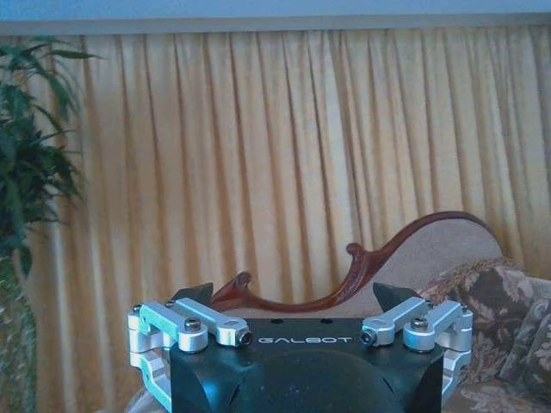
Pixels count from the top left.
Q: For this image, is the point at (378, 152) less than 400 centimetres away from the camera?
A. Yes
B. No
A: A
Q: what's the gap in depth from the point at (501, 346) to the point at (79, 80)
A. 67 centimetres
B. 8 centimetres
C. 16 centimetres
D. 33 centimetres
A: A
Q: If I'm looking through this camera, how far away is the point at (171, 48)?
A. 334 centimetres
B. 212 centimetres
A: B
